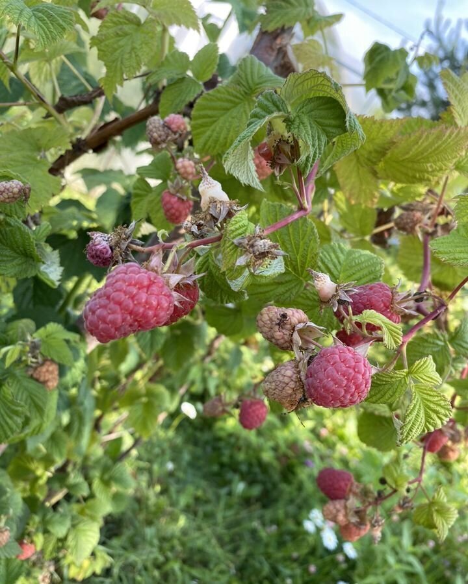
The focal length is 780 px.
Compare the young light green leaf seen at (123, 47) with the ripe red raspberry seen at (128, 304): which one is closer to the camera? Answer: ripe red raspberry
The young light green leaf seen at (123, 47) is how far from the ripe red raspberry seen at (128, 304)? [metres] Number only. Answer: 0.167
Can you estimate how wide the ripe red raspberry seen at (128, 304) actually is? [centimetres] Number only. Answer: 2.0
